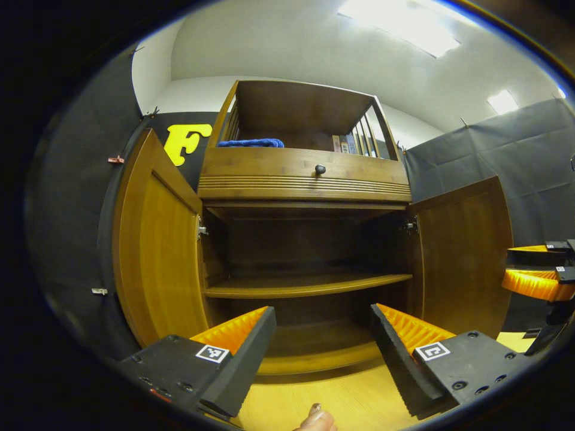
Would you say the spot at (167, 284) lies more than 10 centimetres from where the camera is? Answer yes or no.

yes

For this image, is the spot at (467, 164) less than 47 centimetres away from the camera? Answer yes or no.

no

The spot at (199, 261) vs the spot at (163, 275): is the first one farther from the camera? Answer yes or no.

yes

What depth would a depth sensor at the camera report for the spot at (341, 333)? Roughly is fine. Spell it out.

sixty-three centimetres

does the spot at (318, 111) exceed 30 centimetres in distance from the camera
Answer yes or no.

yes

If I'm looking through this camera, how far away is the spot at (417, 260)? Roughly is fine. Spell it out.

forty-one centimetres

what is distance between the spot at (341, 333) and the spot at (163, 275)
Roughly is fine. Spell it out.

seventy-four centimetres

